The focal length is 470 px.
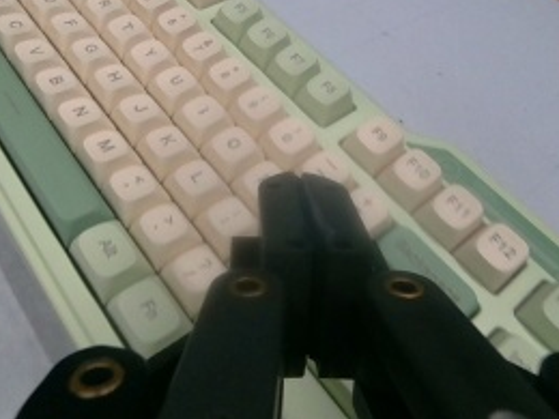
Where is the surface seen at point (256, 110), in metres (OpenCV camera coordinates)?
(-0.009, -0.037, 0.175)

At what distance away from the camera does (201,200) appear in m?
0.154

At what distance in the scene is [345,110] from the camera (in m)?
0.187

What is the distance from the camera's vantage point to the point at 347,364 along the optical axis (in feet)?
0.266

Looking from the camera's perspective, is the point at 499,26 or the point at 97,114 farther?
the point at 499,26

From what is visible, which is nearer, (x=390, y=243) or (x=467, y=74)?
(x=390, y=243)

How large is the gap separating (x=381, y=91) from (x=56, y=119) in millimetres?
161

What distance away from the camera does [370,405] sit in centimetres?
7.4

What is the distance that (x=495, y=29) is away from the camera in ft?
0.990

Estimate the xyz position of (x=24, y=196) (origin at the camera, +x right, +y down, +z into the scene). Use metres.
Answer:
(-0.085, -0.004, 0.152)

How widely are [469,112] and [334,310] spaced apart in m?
0.208

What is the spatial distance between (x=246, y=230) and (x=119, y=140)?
0.185ft

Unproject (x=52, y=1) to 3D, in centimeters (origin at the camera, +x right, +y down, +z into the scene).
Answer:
(-9.8, -9.0, 19.5)

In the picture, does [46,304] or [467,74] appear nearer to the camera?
[46,304]

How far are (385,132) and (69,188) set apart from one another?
0.113m

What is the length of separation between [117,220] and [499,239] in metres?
0.126

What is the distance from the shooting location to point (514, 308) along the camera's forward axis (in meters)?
0.155

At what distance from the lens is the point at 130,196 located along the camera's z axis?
0.490ft

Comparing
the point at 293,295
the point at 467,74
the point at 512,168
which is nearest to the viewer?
the point at 293,295

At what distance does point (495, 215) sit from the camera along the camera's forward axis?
16.8cm

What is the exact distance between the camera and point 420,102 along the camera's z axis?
0.249 meters

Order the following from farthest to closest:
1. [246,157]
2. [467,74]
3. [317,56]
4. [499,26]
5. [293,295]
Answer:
[499,26] > [467,74] > [317,56] > [246,157] > [293,295]
